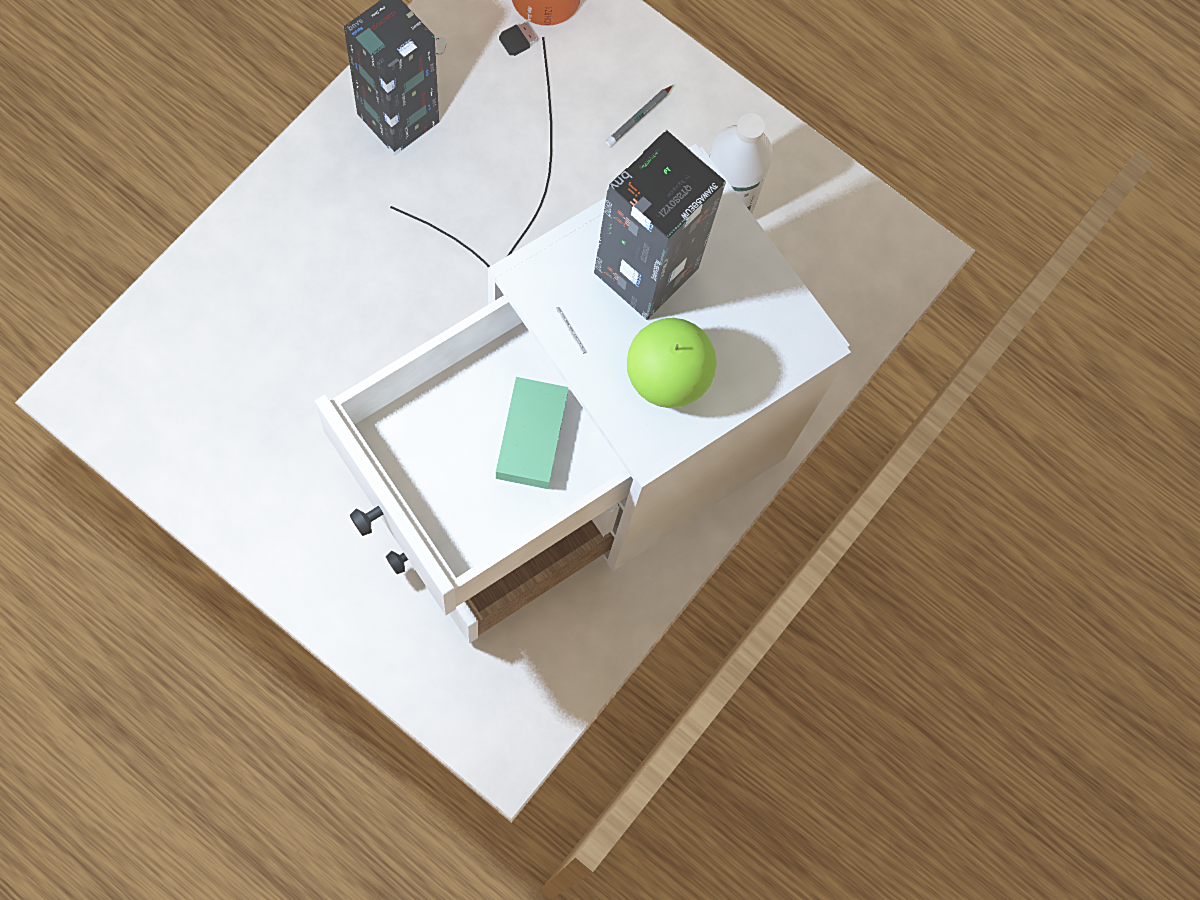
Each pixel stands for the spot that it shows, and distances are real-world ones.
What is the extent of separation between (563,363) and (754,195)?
47.6 cm

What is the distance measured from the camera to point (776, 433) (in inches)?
69.61

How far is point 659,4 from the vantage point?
9.459 feet

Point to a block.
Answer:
(531, 433)

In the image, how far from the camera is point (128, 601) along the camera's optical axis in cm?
253.9

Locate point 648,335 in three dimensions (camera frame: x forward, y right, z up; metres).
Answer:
(1.533, 0.044, 0.104)

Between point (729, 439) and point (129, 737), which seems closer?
point (729, 439)

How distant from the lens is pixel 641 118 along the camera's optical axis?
6.798 feet

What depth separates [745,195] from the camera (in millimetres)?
1945

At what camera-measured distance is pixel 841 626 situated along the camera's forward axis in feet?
8.531

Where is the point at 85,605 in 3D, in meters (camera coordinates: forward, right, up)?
(2.533, -0.772, -0.233)

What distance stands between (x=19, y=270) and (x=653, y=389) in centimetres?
151.6

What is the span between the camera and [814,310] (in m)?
1.623

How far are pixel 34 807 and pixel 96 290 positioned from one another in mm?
803

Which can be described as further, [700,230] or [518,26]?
[518,26]

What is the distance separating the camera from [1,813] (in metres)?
2.442

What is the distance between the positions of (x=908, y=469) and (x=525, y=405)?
378 millimetres

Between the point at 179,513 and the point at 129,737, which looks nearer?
the point at 179,513
